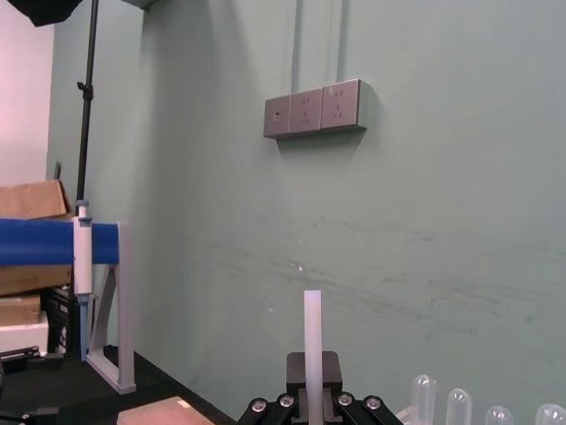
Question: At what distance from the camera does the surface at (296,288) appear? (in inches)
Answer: 34.8 inches

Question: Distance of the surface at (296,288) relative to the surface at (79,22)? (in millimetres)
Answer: 2119 millimetres

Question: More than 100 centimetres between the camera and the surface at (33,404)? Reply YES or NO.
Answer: NO

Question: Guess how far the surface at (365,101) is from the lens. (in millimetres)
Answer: 775 millimetres

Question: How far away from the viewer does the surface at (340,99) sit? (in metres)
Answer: 0.787 metres

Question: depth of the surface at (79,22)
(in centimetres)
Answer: 220.8 centimetres

